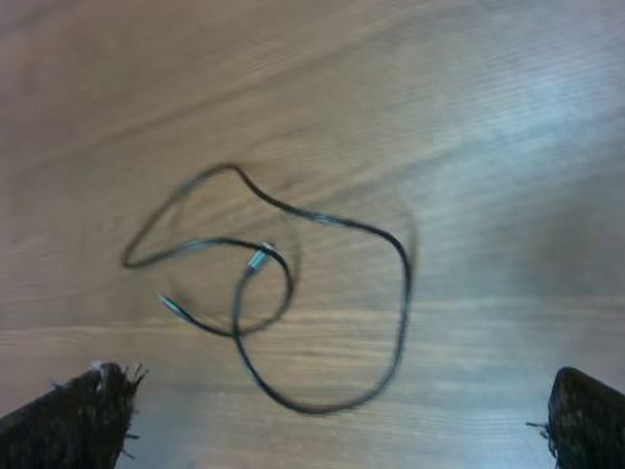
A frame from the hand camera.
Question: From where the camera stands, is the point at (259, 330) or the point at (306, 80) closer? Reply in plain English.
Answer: The point at (306, 80) is in front.

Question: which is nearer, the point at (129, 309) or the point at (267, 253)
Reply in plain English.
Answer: I'd say the point at (267, 253).

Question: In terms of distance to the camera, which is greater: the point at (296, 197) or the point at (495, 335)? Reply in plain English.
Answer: The more distant is the point at (296, 197).

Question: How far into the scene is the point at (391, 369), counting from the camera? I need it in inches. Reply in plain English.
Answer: Around 14.0 in.

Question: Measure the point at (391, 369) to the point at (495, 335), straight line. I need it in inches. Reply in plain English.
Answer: 3.6 in

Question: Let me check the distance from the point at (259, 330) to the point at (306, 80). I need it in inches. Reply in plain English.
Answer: It's about 9.3 in.

